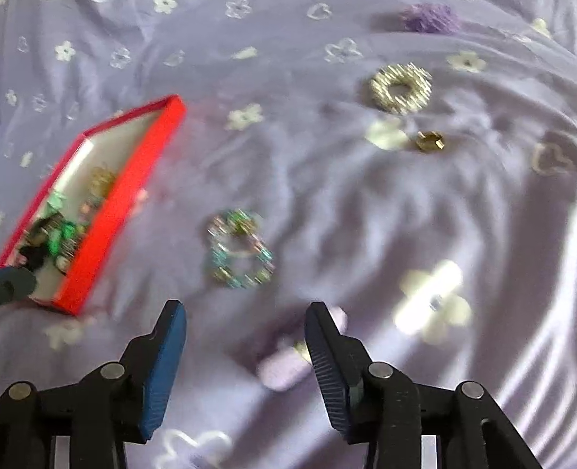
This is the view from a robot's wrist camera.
1. is the point at (225, 351) further away than 30 cm from cam
Nope.
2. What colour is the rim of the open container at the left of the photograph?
The rim of the container is red.
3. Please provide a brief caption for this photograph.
Small accessories on floral fabric
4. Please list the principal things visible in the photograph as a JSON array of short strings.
["open box", "beaded loop", "pale twisted ring", "small gold-coloured ring", "purple fluffy object", "blurred pink and dark object", "black gripper fingers", "floral fabric"]
5. Distance of the point at (428, 17) from the lens? Give it in cm.
30.3 cm.
6. Quick one: depth of the point at (329, 270)? Give it in cm.
18.3 cm.
7. From this vantage point, how far off is the point at (342, 169)? Give it in cm.
23.7 cm.
